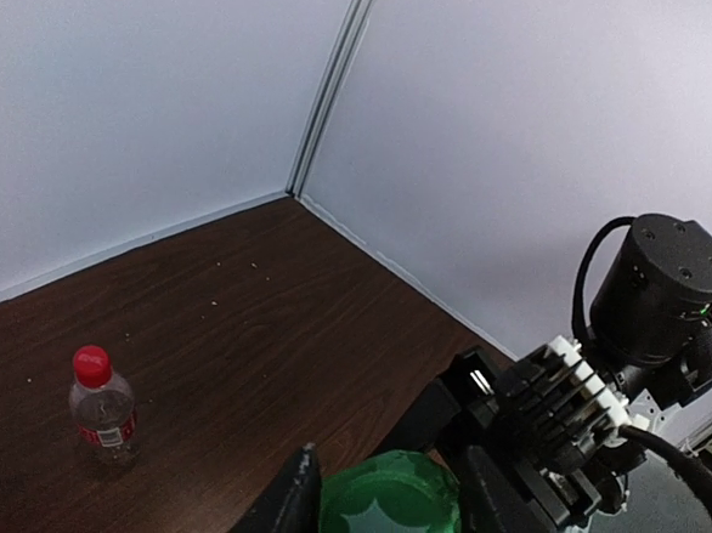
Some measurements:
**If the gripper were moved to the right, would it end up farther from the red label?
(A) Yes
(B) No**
A

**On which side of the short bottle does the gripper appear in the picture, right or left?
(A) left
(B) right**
B

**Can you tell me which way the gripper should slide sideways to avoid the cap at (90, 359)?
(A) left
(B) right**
B

